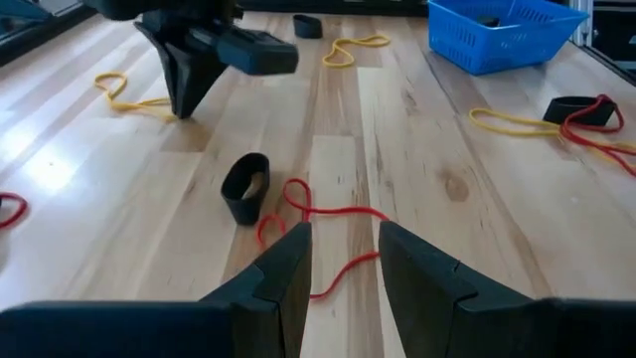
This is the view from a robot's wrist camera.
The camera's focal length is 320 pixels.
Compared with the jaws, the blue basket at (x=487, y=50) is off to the right.
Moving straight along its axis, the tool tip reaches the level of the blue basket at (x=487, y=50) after 27.9 centimeters.
